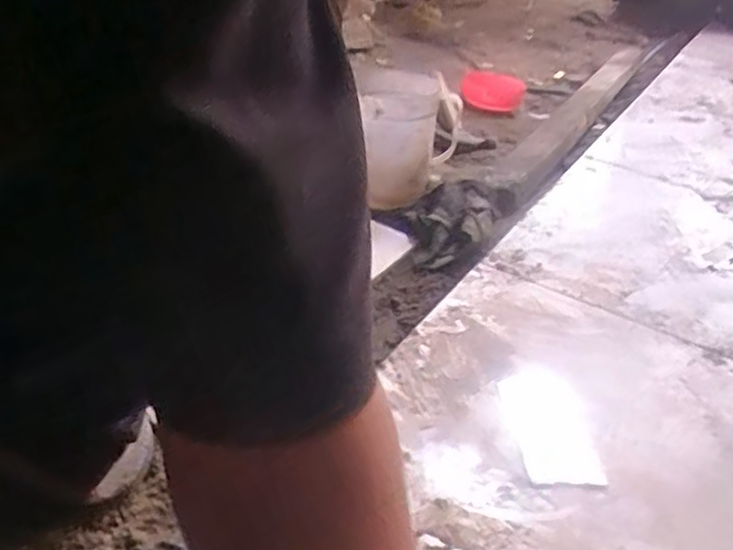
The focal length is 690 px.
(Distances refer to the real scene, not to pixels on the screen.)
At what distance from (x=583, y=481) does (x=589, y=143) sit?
2.532 ft

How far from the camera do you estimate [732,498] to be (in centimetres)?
53.0

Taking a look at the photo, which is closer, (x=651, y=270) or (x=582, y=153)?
(x=651, y=270)

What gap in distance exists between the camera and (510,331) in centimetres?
67.5

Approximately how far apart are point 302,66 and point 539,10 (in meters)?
2.026

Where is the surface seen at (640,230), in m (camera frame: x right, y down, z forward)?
(0.356, -0.058, 0.892)

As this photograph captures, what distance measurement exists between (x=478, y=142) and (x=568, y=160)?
5.89 inches

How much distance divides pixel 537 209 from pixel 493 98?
420mm

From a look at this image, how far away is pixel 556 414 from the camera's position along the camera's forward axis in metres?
0.590

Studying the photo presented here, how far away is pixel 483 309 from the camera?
27.85 inches

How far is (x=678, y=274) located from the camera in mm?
806

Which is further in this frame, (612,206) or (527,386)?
(612,206)

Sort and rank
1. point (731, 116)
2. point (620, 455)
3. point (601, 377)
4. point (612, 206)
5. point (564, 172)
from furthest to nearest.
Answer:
point (731, 116)
point (564, 172)
point (612, 206)
point (601, 377)
point (620, 455)

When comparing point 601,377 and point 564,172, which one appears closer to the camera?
point 601,377

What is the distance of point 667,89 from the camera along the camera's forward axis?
149.9cm

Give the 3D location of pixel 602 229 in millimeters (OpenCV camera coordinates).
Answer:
(307, -59, 893)

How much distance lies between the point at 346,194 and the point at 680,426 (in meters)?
0.499

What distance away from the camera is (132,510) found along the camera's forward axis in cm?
52.3

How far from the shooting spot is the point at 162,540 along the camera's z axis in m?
0.497

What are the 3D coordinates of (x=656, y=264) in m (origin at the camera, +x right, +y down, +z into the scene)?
(0.349, -0.012, 0.827)

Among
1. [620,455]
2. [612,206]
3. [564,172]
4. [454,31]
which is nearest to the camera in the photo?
[620,455]

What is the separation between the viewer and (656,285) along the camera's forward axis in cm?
78.2

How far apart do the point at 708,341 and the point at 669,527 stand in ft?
0.851
